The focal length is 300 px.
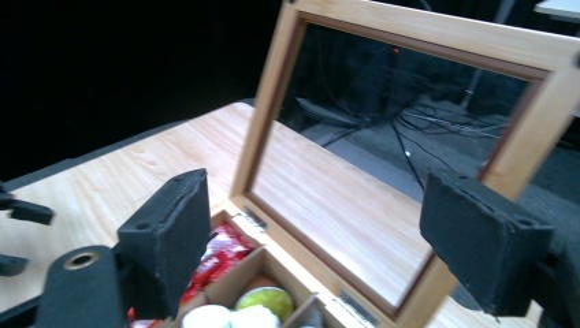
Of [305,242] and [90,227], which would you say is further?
[90,227]

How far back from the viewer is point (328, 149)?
0.265 m

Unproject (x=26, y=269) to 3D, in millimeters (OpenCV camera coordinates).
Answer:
(-314, 127, 353)

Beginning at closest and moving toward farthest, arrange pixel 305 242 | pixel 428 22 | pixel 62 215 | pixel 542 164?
pixel 428 22 < pixel 305 242 < pixel 62 215 < pixel 542 164

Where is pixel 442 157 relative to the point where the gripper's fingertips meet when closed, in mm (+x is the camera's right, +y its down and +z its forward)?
(95, -11, 89)

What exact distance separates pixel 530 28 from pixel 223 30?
1538 millimetres

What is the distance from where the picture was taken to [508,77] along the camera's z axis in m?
0.171

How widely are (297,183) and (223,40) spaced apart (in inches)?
52.01

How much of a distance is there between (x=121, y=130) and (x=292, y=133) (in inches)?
45.83

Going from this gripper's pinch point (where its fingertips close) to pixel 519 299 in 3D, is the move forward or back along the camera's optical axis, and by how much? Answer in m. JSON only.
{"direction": "back", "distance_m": 0.046}

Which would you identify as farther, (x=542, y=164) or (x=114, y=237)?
(x=542, y=164)

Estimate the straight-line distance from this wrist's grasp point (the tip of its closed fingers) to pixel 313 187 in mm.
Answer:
169

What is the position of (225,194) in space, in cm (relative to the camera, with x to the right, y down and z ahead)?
(-9.8, 4.7, 45.1)

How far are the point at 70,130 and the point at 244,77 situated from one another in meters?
0.832

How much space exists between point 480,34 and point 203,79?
54.47 inches

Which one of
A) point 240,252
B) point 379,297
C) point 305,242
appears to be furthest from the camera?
point 240,252

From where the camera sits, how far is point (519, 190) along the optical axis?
171 mm

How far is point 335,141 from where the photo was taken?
25.9 cm

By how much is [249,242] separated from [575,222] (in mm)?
1549

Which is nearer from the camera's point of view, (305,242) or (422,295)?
(422,295)

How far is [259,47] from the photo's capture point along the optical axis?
1.582 meters

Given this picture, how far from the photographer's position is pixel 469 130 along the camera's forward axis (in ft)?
0.617

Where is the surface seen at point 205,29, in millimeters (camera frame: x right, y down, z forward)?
(-376, -605, 1330)

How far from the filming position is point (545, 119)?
0.526ft

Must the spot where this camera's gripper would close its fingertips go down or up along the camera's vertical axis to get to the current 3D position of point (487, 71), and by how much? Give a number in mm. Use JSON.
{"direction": "up", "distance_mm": 62}

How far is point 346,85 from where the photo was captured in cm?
24.7

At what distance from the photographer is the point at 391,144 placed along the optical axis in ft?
0.740
